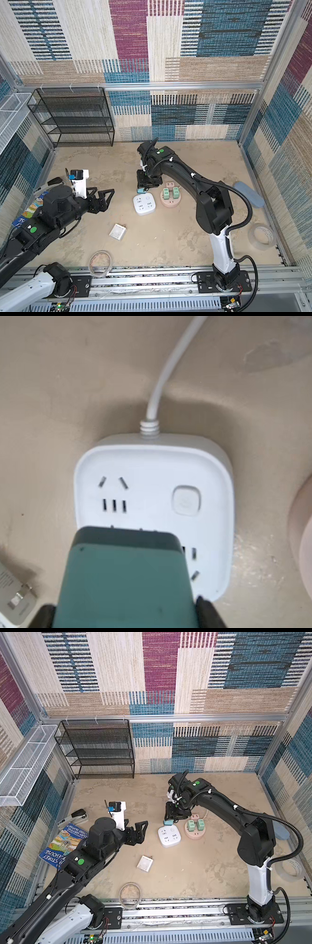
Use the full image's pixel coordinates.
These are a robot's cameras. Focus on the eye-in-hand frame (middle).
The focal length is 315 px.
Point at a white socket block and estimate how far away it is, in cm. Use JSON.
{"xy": [210, 471], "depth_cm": 17.1}
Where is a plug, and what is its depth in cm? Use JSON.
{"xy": [125, 592], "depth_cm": 9.1}
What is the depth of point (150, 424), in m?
0.184
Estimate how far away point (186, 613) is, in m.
0.085
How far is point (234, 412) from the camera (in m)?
0.187
